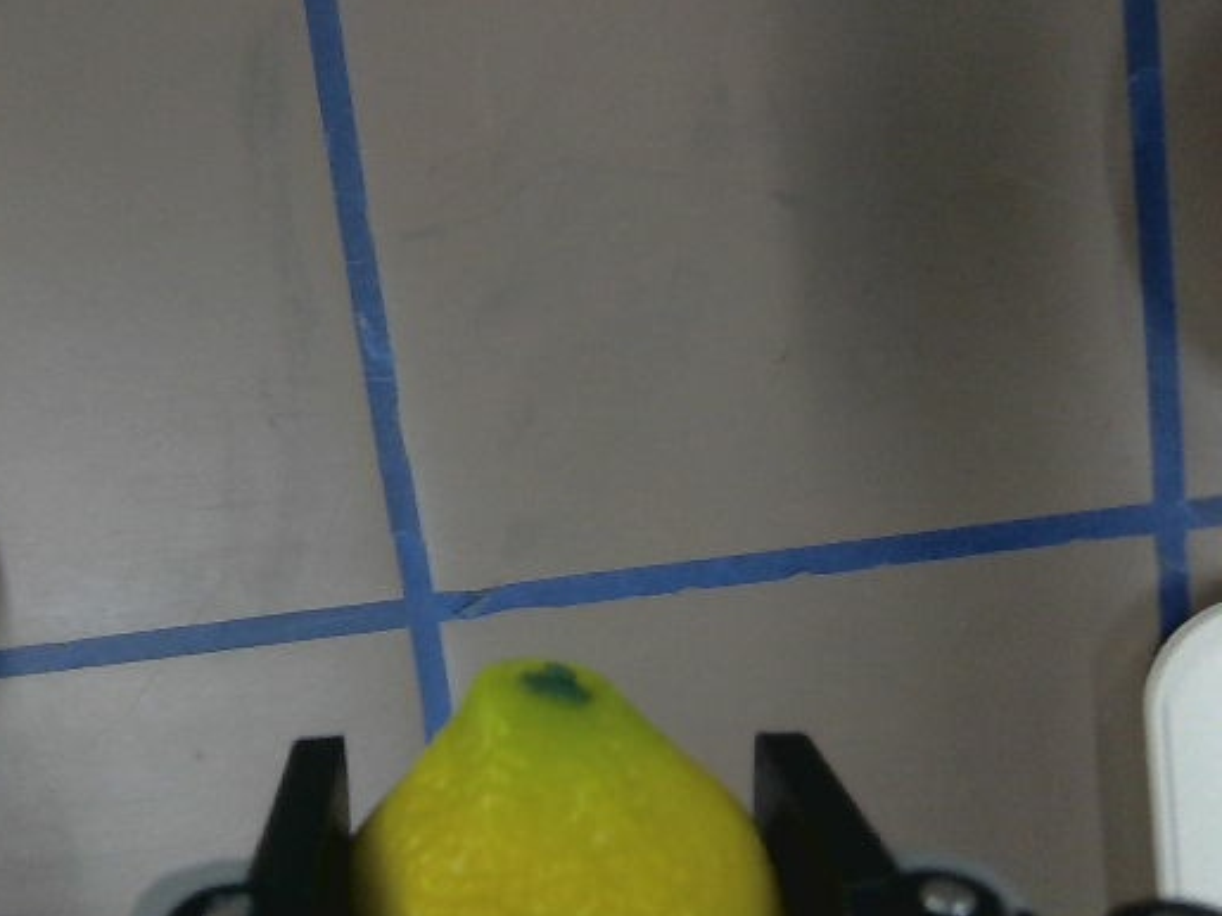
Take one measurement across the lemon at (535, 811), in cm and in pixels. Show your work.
Real size ≈ 4.6 cm
Opposite edges: (376, 811), (743, 811)
Apparent size = 743 - 376 = 367 px
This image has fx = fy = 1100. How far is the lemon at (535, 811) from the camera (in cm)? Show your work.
Depth = focal length · real size / apparent size = 1100 · 4.6 / 367 = 13.8 cm
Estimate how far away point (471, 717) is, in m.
0.144
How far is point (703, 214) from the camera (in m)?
0.334
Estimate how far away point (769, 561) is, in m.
0.351
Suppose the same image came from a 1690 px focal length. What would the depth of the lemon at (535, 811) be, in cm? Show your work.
Depth = focal length · real size / apparent size = 1690 · 4.6 / 367 = 21.2 cm
